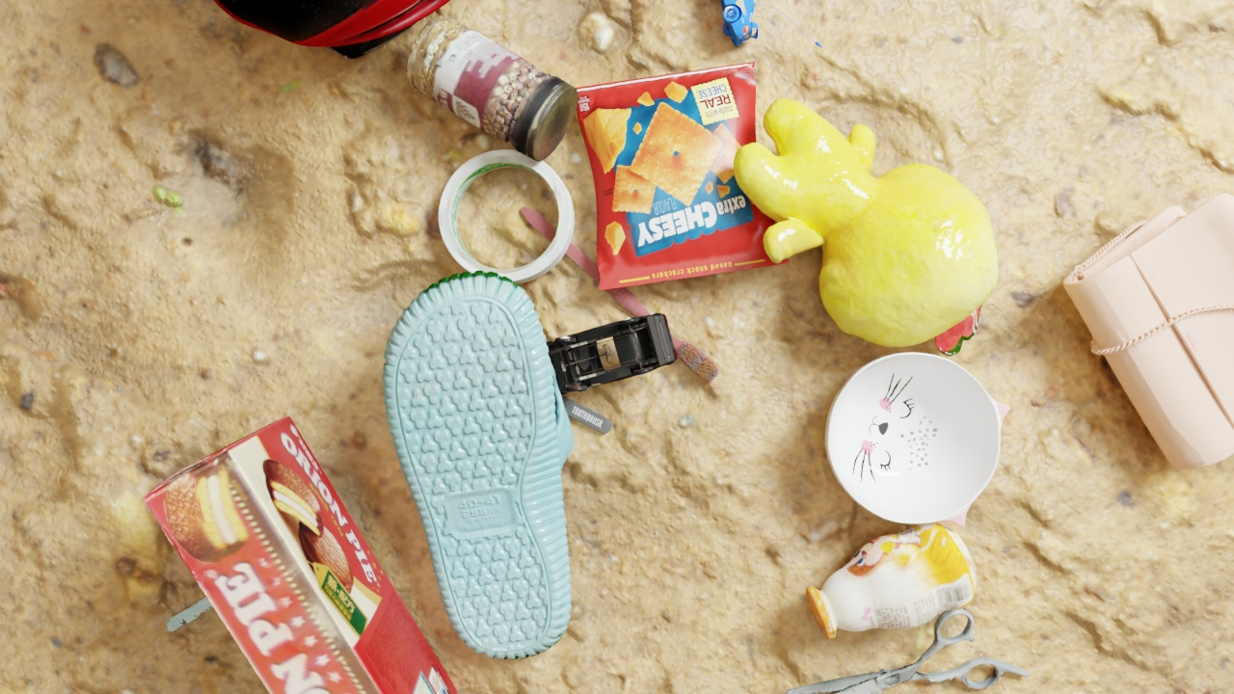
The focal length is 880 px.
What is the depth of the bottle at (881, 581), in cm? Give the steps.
Opposite edges: (815, 619), (968, 550)
Actual size across the view ≈ 11.4 cm
Apparent size = √((968 − 815)² + (619 − 550)²) = 168 px
Depth = focal length × actual size ÷ apparent size = 880 × 11.4 ÷ 168 = 59.7 cm
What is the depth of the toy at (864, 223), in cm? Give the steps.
Opposite edges: (737, 152), (980, 306)
Actual size across the view ≈ 19.2 cm
Apparent size = √((980 − 737)² + (306 − 152)²) = 288 px
Depth = focal length × actual size ÷ apparent size = 880 × 19.2 ÷ 288 = 58.7 cm
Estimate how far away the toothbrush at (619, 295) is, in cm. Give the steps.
Opposite edges: (520, 208), (716, 377)
Actual size across the view ≈ 18.4 cm
Apparent size = √((716 − 520)² + (377 − 208)²) = 259 px
Depth = focal length × actual size ÷ apparent size = 880 × 18.4 ÷ 259 = 62.5 cm
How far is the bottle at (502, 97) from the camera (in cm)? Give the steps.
Opposite edges: (414, 44), (567, 131)
Actual size across the view ≈ 11.9 cm
Apparent size = √((567 − 414)² + (131 − 44)²) = 176 px
Depth = focal length × actual size ÷ apparent size = 880 × 11.9 ÷ 176 = 59.5 cm
